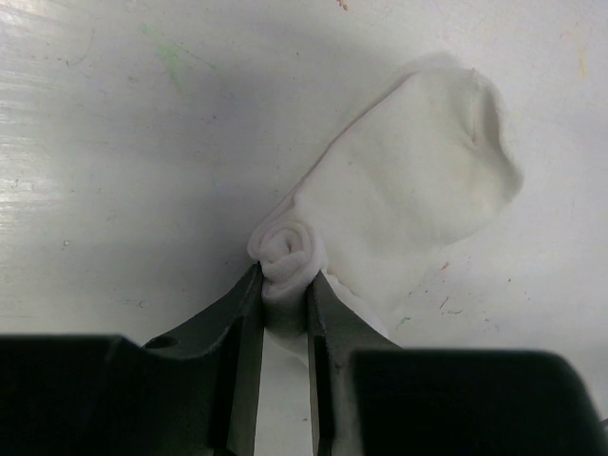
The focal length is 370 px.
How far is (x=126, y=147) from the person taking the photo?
4.64 inches

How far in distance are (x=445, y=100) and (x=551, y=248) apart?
0.568 feet

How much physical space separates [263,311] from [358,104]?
9.7 centimetres

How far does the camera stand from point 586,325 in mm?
352

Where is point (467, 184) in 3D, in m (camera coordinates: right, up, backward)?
(0.082, 0.023, -0.184)

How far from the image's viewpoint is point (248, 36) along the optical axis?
123mm

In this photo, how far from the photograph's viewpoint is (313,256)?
13.9 cm

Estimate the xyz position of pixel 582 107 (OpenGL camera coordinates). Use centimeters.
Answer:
(17.1, 7.5, -22.4)

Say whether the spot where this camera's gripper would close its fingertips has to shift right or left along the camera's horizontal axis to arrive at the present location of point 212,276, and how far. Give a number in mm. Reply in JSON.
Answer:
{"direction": "left", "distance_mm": 30}

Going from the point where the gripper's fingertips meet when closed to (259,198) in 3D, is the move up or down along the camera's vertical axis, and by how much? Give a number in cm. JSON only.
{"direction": "up", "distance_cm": 3.0}

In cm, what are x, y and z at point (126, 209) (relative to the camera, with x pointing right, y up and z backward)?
(-5.9, 0.7, -12.4)

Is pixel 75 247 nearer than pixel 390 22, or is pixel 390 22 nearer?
pixel 75 247

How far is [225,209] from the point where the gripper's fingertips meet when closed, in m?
0.04

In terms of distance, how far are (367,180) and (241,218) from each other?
0.190 ft

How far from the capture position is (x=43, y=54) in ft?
0.33

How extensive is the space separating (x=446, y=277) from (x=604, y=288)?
230mm

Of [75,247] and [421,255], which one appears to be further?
[421,255]

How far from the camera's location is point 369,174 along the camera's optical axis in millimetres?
163

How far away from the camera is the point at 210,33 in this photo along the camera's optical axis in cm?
11.7

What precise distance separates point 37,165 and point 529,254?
0.920 ft

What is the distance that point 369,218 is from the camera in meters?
0.17

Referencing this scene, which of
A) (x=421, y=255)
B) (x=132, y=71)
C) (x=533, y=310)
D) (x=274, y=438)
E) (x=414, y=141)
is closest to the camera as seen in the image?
(x=274, y=438)

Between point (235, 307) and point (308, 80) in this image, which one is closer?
point (235, 307)

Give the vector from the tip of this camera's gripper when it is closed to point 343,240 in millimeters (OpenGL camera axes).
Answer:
(24, 13, -19)

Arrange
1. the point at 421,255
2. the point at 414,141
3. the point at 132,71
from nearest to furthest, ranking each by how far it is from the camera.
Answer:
1. the point at 132,71
2. the point at 414,141
3. the point at 421,255

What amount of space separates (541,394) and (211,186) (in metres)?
0.12

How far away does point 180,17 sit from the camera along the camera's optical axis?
4.40 inches
